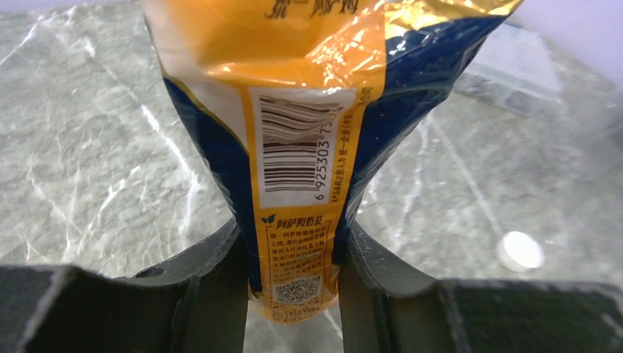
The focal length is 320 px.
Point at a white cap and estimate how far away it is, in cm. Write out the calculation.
Pixel: (520, 251)
Edge pixels: (497, 251), (543, 251)
Size in the image = 543 - 497 = 46 px
Actual size ≈ 3.7 cm
Distance from the camera = focal length × actual size / size in the image = 320 × 3.7 / 46 = 25.7 cm
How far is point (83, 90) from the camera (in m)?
0.27
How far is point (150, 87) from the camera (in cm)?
28.8
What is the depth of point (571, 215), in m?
0.31
